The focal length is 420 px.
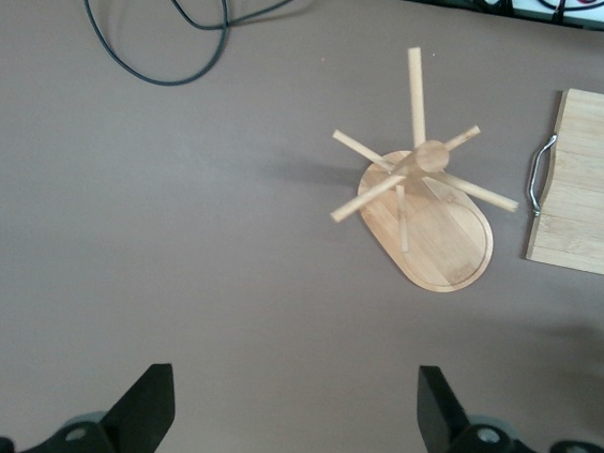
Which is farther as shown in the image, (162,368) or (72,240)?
(72,240)

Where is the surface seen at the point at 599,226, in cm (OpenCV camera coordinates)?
(40.6, 0.0, 54.5)

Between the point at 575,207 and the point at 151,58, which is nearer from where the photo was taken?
the point at 575,207

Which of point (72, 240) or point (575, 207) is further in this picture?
point (72, 240)

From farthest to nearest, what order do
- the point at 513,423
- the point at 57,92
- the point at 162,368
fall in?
the point at 57,92
the point at 513,423
the point at 162,368

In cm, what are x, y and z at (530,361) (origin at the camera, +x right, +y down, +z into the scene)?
(33.0, 19.5, 57.7)

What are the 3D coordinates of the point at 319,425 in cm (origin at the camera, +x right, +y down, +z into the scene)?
(2.6, 29.7, 61.2)

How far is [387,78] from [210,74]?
25.3cm

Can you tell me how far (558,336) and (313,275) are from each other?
0.363m

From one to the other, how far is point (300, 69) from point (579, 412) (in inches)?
25.12

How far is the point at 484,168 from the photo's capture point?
1.882 ft

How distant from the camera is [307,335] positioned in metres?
0.608

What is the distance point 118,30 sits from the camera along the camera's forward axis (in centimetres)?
61.6

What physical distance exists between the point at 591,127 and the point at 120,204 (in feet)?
2.209

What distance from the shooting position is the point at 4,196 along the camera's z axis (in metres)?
0.643

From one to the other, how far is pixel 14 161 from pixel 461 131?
65.9 cm

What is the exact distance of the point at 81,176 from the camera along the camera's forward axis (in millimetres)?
631

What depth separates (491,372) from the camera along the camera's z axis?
1.914 feet

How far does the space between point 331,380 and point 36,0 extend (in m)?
0.704

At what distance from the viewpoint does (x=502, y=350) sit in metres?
0.581

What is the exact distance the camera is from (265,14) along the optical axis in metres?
0.594

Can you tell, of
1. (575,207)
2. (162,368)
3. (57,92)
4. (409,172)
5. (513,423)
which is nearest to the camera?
(162,368)

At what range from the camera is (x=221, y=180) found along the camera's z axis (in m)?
0.611
